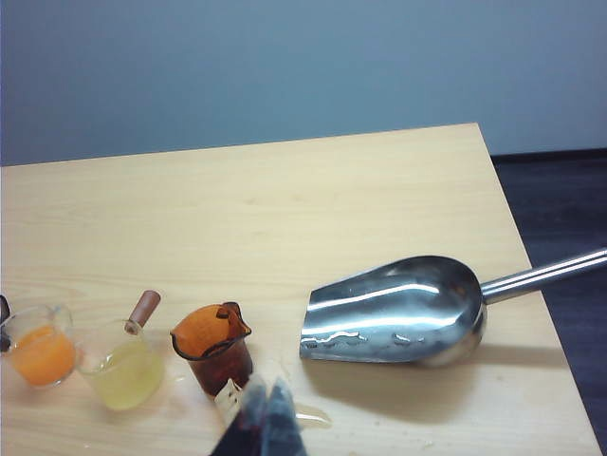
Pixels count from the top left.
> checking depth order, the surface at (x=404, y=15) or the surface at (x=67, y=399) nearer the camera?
surface at (x=67, y=399)
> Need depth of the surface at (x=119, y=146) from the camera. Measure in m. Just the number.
2.05
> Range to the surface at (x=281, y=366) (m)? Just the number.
0.40
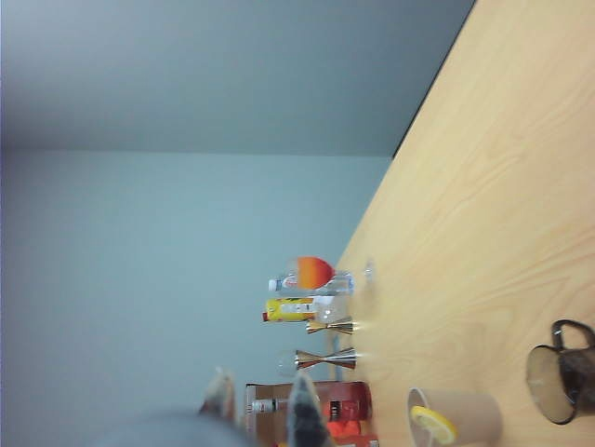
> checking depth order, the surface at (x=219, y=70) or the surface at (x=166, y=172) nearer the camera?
surface at (x=219, y=70)
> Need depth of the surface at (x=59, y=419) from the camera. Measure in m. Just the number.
1.79
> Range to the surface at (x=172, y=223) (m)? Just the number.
2.29
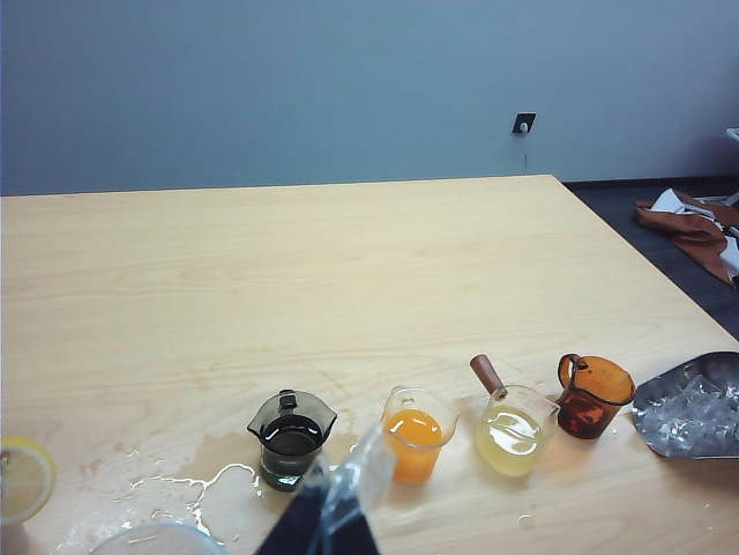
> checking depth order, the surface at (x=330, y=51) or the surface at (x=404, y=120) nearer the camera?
surface at (x=330, y=51)
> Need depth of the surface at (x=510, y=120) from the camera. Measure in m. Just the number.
2.21
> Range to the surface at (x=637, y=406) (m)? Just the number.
0.55
